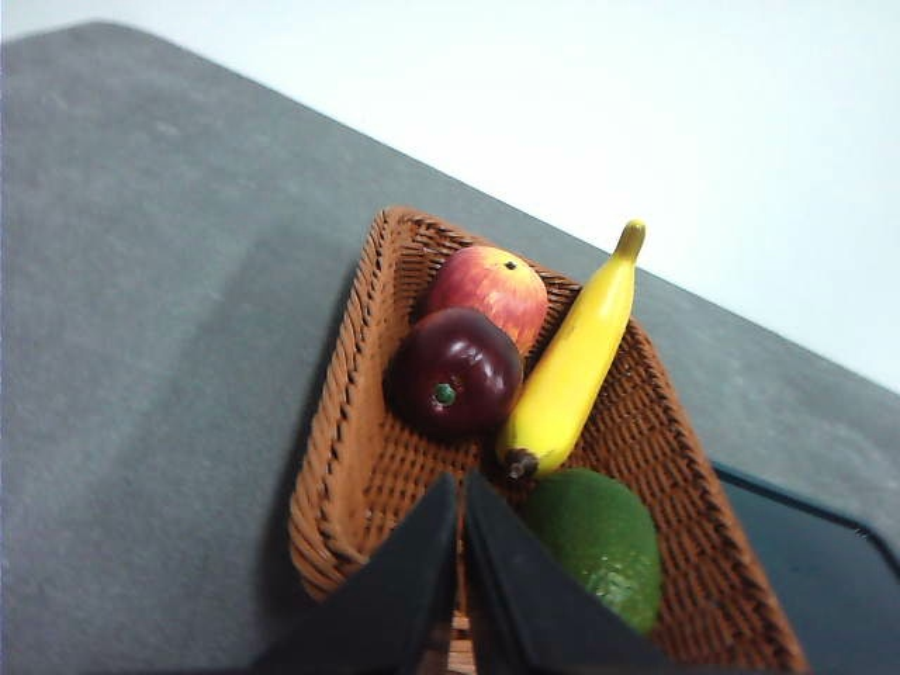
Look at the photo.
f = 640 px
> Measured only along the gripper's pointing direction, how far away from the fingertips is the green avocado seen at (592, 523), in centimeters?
9.7 centimeters along the approach axis.
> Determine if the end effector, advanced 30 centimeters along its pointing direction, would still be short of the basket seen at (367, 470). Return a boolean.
False
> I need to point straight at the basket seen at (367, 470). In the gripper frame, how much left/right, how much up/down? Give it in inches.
To center the basket seen at (367, 470) on the tool axis, the gripper moves 1.6 inches to the left and 3.1 inches down.
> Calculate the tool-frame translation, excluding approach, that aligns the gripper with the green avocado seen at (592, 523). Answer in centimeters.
The in-plane displacement from the gripper axis to the green avocado seen at (592, 523) amounts to 4.9 centimeters to the right and 8.0 centimeters down.
